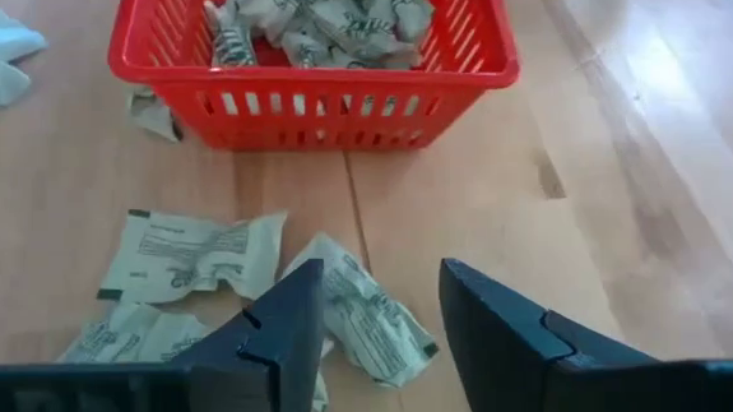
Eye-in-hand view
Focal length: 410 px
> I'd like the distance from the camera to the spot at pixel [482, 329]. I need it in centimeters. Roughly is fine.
8 centimeters
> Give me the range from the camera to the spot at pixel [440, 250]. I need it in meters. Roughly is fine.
0.15 meters
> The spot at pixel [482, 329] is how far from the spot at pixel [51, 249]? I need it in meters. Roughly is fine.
0.14 meters
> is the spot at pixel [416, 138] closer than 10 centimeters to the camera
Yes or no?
no
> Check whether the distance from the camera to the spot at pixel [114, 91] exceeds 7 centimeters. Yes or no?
yes
